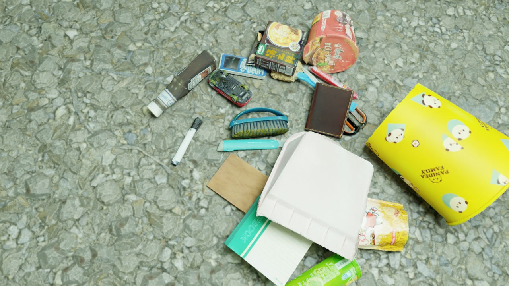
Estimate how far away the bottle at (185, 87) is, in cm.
87.6
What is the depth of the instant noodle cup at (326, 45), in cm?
93.9
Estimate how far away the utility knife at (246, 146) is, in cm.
87.9
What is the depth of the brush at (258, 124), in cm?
87.7
